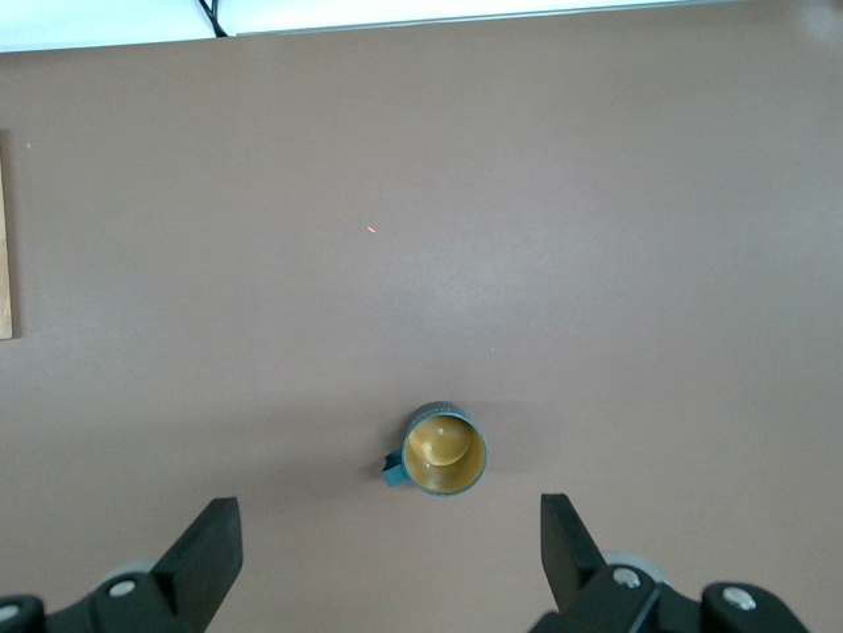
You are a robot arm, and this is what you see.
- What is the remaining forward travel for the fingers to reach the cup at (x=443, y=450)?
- 392 mm.
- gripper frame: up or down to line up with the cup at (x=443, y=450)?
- Down.
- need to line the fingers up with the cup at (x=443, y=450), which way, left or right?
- Right.
